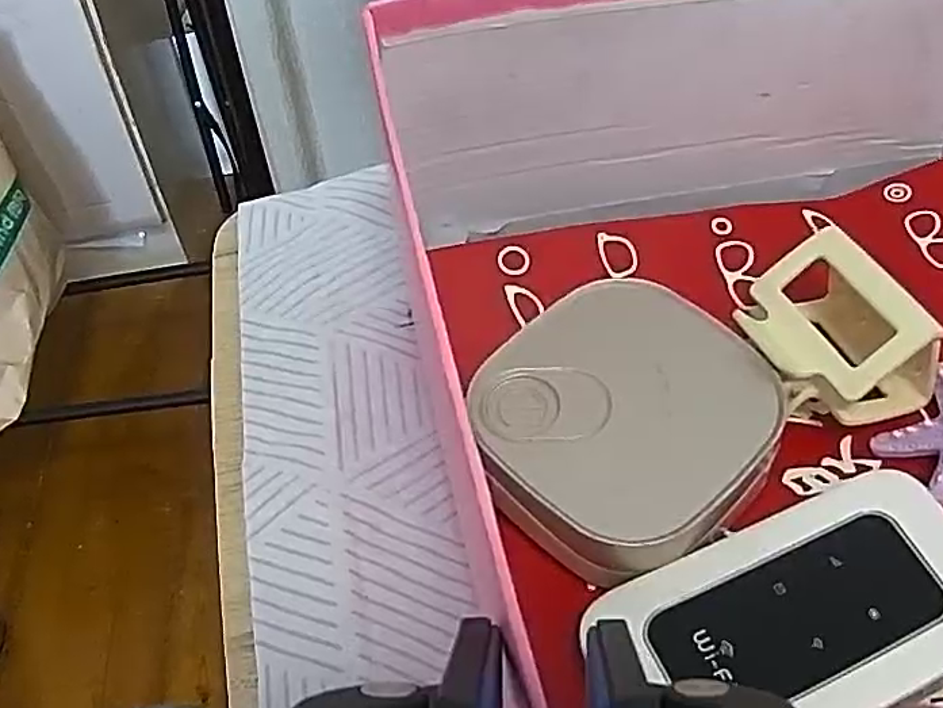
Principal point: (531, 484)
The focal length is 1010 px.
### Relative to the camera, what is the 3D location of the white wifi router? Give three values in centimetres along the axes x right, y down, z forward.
(6.4, 5.0, 22.6)

